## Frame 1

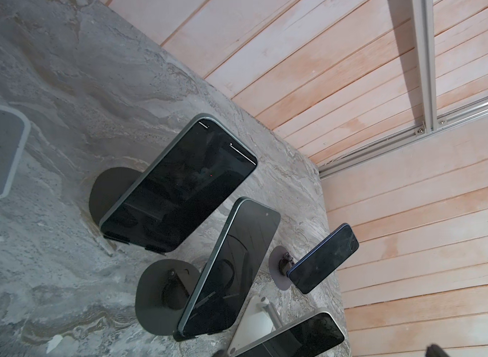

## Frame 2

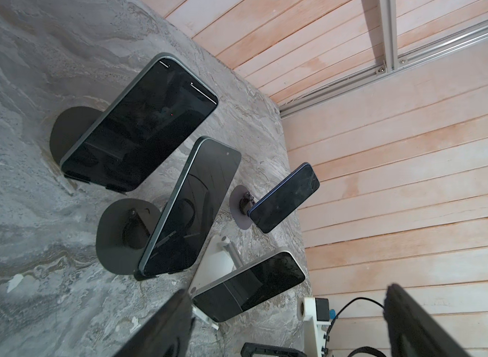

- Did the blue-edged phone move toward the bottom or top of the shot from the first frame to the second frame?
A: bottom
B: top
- B
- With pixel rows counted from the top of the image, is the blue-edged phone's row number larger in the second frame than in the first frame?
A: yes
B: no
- B
